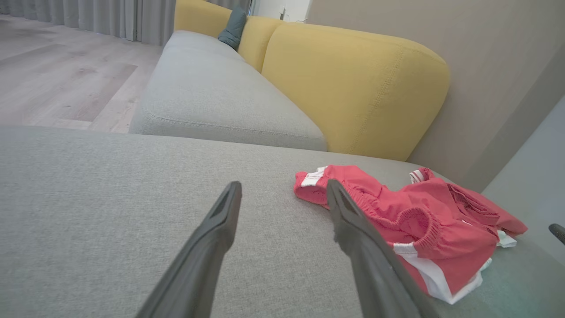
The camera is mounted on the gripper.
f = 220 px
Q1. Say the depth of the point at [49, 155]. A rough figure will do.
A1. approx. 25cm

Q2. depth from camera for the point at [203, 240]
A rough figure will do.
A2. approx. 7cm

Q3. the shorts seen at [365, 190] or the point at [386, 67] nearer to camera
A3. the shorts seen at [365, 190]

Q4. Where in the image can you see a yellow backrest?
A4. [352, 80]

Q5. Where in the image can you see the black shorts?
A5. not in frame

